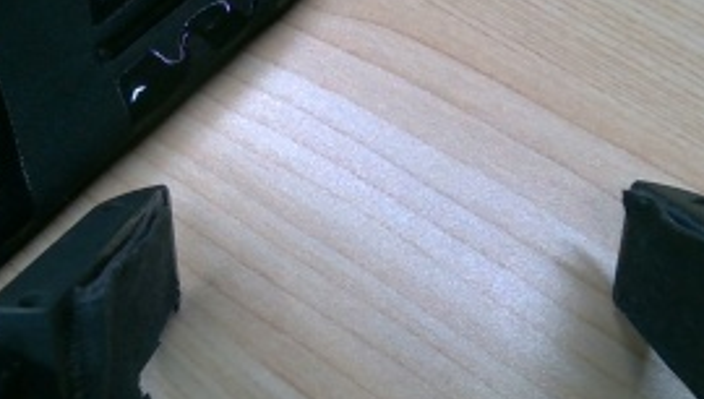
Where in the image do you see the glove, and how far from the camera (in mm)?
(16,58), 113 mm

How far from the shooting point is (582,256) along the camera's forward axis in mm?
118

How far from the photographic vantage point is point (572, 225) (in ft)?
0.394

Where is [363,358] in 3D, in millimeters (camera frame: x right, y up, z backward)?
(2, -30, -108)

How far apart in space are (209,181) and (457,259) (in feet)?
0.178

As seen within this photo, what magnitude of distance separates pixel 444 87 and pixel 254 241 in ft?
0.180

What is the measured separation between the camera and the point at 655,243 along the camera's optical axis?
8.4 centimetres

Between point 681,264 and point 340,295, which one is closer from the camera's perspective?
point 681,264

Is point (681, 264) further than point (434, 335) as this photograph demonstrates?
No

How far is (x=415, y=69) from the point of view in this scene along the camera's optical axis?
13.1 cm

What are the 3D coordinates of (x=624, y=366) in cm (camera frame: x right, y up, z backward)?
(5.2, -3.2, -10.9)

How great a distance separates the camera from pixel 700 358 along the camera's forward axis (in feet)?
0.250

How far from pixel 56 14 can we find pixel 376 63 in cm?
7.0

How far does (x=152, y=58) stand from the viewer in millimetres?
119

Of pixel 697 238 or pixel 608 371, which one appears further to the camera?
pixel 608 371

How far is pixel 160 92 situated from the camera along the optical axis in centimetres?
12.1

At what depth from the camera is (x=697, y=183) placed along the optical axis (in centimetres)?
12.5

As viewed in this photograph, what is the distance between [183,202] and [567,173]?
83 millimetres
